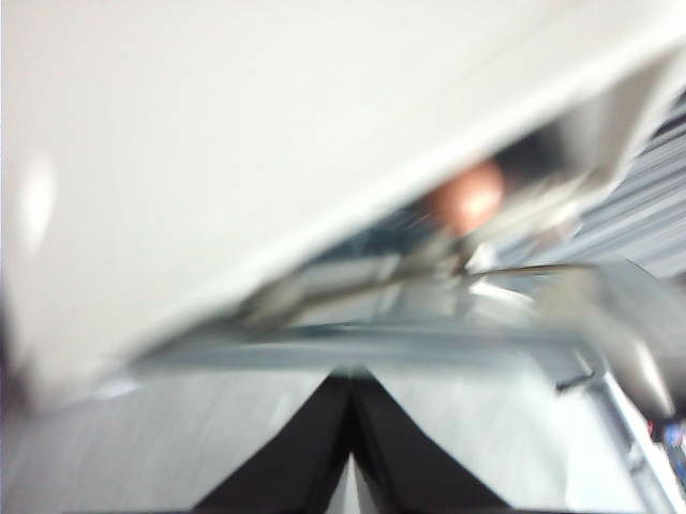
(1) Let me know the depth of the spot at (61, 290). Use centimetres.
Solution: Its depth is about 14.1cm.
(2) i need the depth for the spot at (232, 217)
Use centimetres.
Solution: 14.7cm from the camera.
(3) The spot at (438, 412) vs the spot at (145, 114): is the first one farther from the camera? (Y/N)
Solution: Y
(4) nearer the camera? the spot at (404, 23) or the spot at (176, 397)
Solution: It looks like the spot at (404, 23) is nearer.
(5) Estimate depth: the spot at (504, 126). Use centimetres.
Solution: Around 14.9cm.
